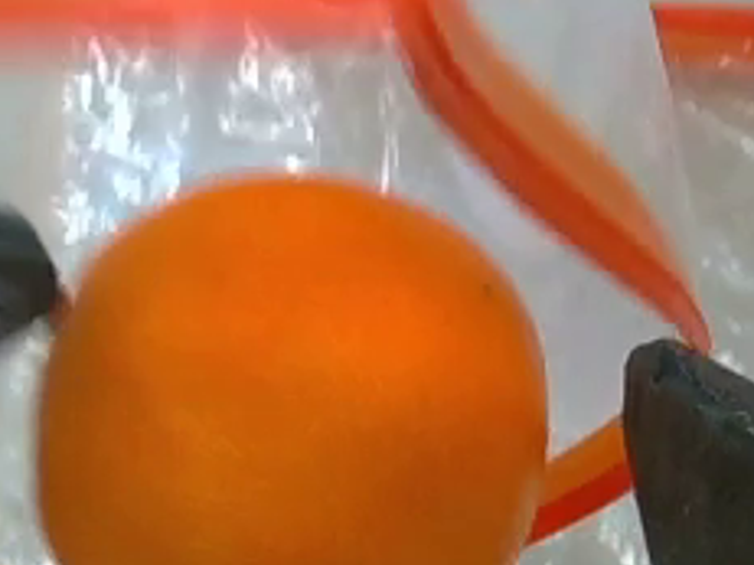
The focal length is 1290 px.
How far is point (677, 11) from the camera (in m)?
0.265
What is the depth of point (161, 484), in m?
0.152
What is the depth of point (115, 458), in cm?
15.6
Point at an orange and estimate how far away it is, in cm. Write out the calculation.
Position in the image: (292, 429)
Endpoints: (40, 439), (546, 439)
Size in pixels = 546 - 40 = 506 px
Real size: about 6.4 cm
Depth = focal length * real size / size in pixels = 1290 * 6.4 / 506 = 16.3 cm
